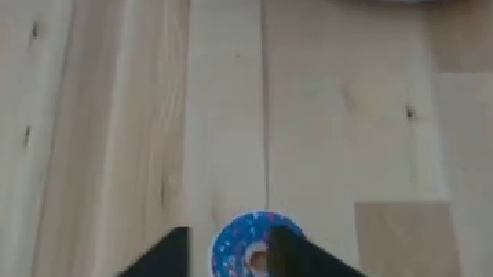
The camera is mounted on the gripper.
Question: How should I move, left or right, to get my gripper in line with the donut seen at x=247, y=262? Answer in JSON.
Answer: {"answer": "right"}

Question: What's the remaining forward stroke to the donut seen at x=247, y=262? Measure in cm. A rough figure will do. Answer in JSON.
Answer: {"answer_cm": 8}

